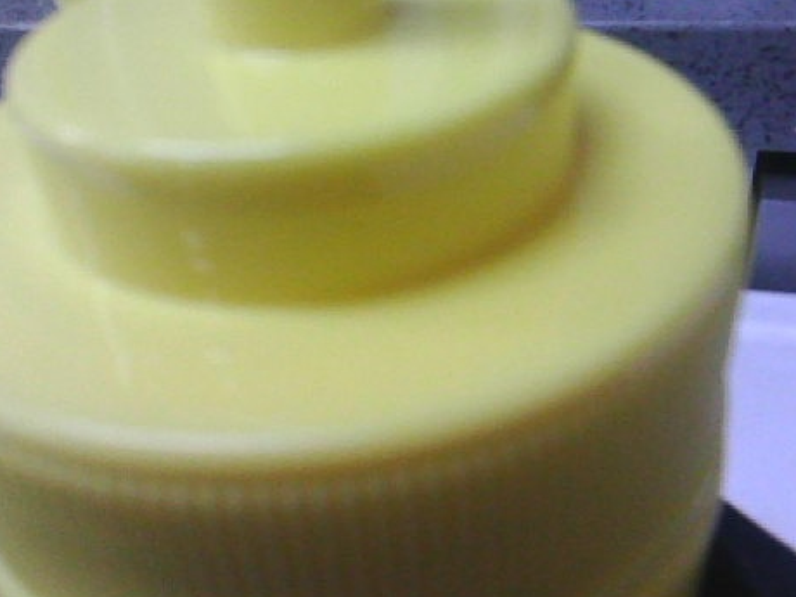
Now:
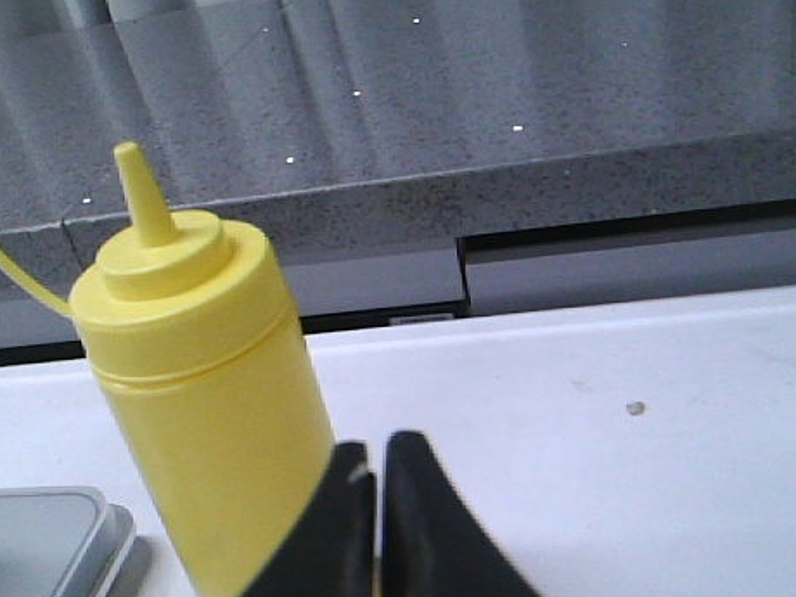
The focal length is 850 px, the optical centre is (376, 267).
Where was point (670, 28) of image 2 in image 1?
out of view
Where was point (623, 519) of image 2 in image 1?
out of view
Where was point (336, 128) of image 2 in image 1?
out of view
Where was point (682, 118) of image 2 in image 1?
out of view
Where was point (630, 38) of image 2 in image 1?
out of view
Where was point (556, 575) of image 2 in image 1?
out of view
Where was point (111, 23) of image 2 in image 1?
out of view
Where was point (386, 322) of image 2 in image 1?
hidden
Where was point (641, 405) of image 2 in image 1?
out of view
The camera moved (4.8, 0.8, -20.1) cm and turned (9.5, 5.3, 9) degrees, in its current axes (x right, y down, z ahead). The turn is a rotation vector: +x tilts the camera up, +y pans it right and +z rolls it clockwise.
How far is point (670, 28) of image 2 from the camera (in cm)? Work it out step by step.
In image 1: out of view, so can't triangulate
Depth ≈ 59.2 cm
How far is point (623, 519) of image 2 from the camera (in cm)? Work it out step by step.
In image 1: out of view, so can't triangulate
Depth ≈ 34.6 cm
